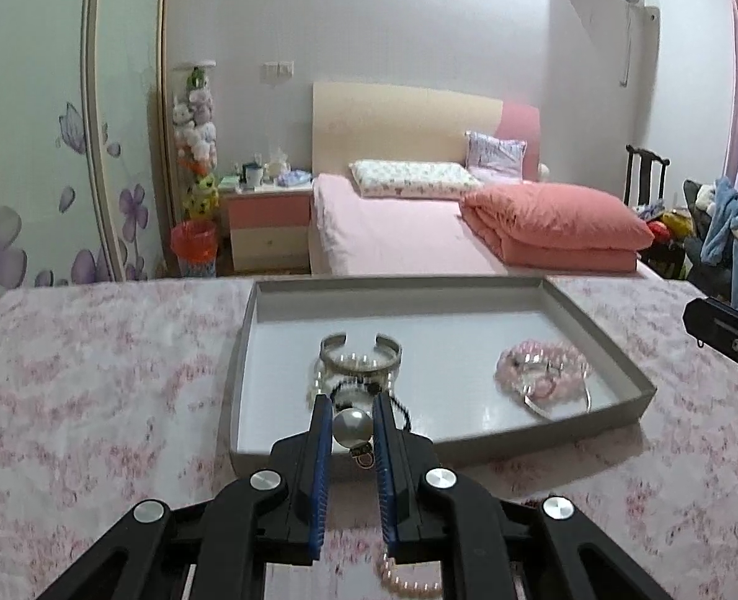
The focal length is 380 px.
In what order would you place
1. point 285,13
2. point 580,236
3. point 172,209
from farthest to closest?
point 172,209 → point 285,13 → point 580,236

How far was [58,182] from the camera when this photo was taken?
917 mm

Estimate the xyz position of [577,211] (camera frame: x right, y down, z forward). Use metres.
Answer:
(0.763, -0.327, 1.229)

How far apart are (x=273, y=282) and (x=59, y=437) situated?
244 mm

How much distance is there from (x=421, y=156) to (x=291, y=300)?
203.2 cm

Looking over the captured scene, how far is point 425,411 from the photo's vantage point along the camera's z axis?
0.890 ft

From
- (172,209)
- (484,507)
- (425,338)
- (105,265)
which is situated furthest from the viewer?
(172,209)

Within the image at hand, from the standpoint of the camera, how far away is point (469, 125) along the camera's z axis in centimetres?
212.5

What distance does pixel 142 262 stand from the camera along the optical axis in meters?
1.671

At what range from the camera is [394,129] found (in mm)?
2073

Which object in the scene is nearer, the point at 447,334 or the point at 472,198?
the point at 447,334

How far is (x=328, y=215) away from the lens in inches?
62.76

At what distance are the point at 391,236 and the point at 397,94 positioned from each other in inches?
43.81

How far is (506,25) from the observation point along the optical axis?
6.208 ft

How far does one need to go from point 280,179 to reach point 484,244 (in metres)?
1.130

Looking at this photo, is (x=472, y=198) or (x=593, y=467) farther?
(x=472, y=198)

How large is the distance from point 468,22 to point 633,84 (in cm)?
156.7

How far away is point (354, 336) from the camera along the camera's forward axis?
13.64 inches

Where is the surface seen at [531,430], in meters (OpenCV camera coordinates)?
(0.104, 0.082, 0.219)

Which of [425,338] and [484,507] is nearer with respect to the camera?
[484,507]

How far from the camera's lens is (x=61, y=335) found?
0.307 metres

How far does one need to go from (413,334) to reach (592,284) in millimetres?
323

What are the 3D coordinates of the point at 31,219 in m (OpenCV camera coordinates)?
(-0.996, -0.249, 0.789)
